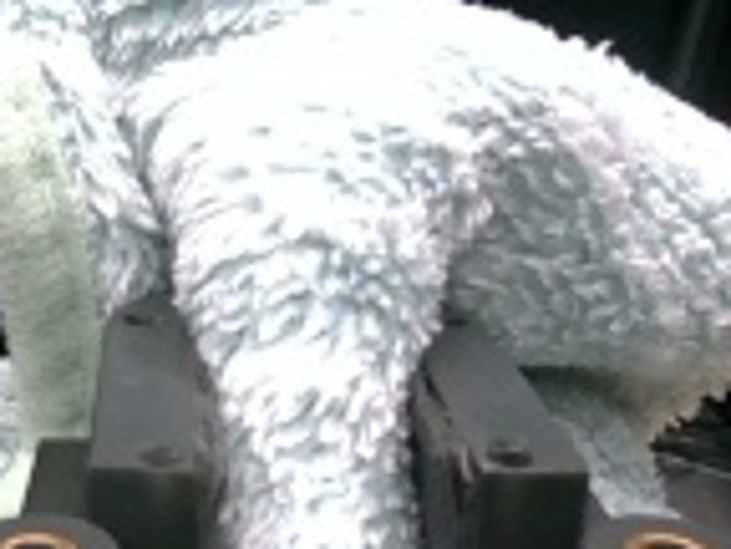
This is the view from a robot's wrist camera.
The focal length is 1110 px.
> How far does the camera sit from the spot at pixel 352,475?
About 3.3 inches.
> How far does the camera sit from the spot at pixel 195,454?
About 2.9 inches.
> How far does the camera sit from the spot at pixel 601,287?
About 4.4 inches.
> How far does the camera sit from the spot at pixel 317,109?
About 3.7 inches.
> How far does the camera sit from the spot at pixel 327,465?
About 3.3 inches.
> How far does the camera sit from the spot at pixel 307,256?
About 3.5 inches.
